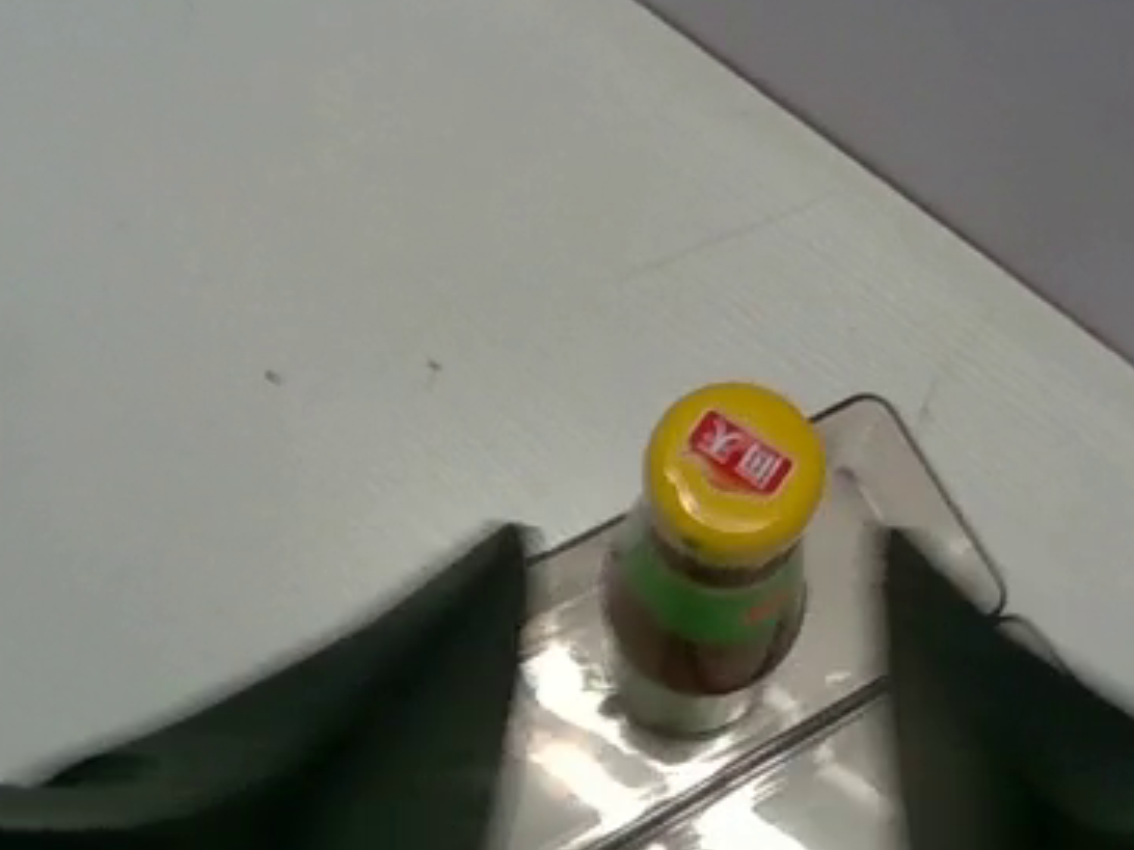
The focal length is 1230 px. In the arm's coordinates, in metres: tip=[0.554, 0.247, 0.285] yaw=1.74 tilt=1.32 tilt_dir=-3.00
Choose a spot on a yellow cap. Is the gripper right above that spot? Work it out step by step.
Yellow cap: pixel (733, 456)
Spot straight below the gripper: (656, 810)
Error right in the picture: about 0.009 m
Error up in the picture: about 0.039 m
Picture right, in the arm's axes = (cos(yaw), sin(yaw)) = (cos(1.74), sin(1.74)) = (-0.168, 0.986)
Picture up, in the arm's axes = (-sin(yaw), cos(yaw)) = (-0.986, -0.168)
Move = error right * picture right + error up * picture up = 0.009 * (-0.168, 0.986) + 0.039 * (-0.986, -0.168) = (-0.040, 0.002) m
Goal = tip + move = (0.554, 0.247) + (-0.040, 0.002) = (0.514, 0.249) m
Length of the move = sqrt((-0.040)^2 + 0.002^2) = 0.040 m
Lined up (within 0.02 m)? 0.040 >= 0.02, so no
